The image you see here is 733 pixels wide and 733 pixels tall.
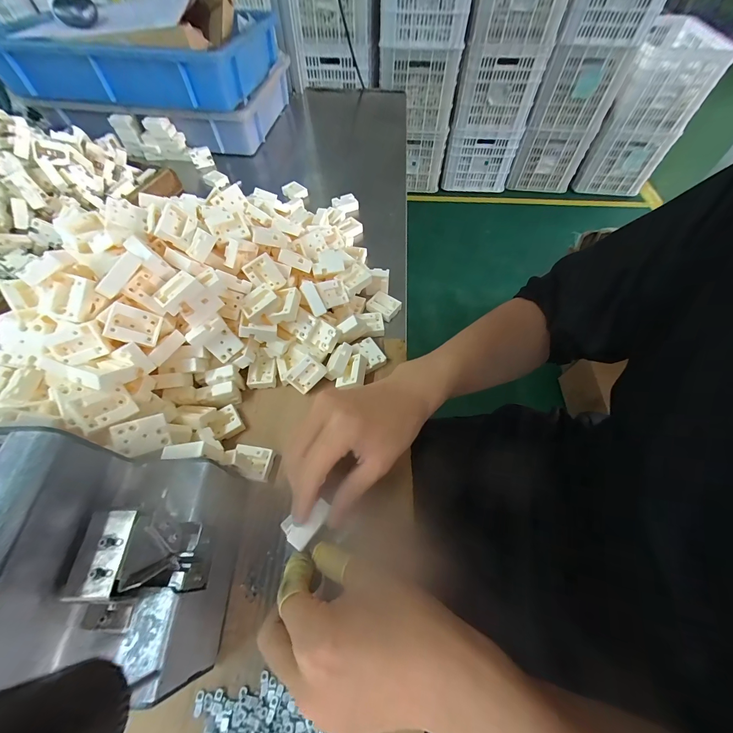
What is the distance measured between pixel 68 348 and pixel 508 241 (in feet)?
6.103

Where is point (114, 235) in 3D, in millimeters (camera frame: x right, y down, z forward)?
(-216, -113, 273)

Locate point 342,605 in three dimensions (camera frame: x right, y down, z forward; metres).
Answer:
(-0.013, 0.133, 0.177)

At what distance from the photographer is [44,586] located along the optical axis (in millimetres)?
163

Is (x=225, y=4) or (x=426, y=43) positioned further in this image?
(x=426, y=43)

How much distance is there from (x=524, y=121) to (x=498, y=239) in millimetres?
549

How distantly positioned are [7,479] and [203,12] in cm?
86.7

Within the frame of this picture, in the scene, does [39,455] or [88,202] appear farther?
[88,202]

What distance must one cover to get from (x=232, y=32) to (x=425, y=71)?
111.2cm

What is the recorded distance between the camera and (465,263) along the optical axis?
173.3cm

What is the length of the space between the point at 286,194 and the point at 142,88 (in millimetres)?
289

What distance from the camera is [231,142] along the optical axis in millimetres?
594

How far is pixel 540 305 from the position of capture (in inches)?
12.99

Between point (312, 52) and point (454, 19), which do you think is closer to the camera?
point (454, 19)

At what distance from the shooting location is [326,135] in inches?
34.66

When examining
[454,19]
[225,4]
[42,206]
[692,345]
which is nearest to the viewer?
[692,345]

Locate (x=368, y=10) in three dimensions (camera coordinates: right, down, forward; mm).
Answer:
(7, -1333, 1192)

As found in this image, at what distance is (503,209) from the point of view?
5.570 feet

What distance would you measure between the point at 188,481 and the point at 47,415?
0.118 metres

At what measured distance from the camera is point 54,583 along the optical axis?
166mm

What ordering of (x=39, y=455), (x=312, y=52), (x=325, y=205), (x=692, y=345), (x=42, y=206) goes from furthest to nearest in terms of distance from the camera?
(x=312, y=52) > (x=325, y=205) > (x=42, y=206) > (x=692, y=345) > (x=39, y=455)

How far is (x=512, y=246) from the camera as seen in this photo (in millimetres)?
1688

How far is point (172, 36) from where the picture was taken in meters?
0.474
